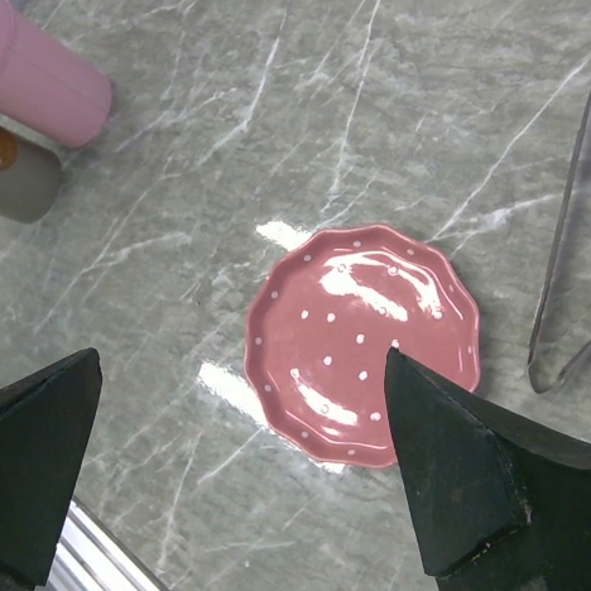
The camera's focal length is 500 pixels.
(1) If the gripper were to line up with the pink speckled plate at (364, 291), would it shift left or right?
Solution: right
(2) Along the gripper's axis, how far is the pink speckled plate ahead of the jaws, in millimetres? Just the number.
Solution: 193
